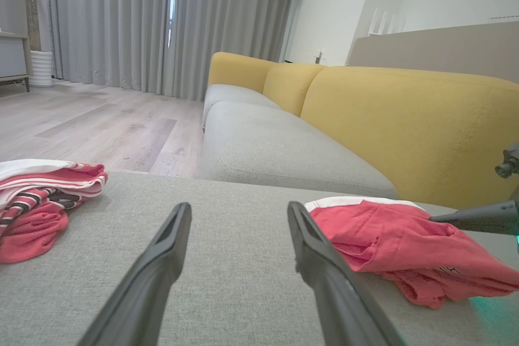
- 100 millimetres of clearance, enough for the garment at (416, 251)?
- yes
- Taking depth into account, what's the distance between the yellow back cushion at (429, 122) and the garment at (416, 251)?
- 660 millimetres
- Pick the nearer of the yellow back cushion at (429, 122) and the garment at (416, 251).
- the garment
